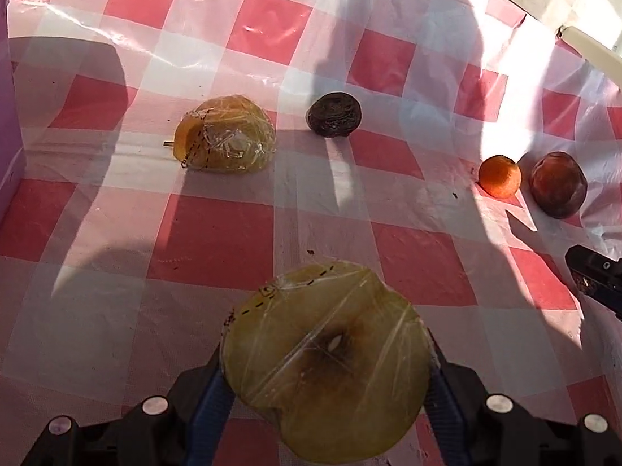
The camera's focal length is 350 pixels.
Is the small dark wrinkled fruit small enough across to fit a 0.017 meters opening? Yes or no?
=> No
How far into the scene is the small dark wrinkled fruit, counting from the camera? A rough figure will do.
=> Around 0.23 meters
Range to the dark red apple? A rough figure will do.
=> Around 0.27 meters
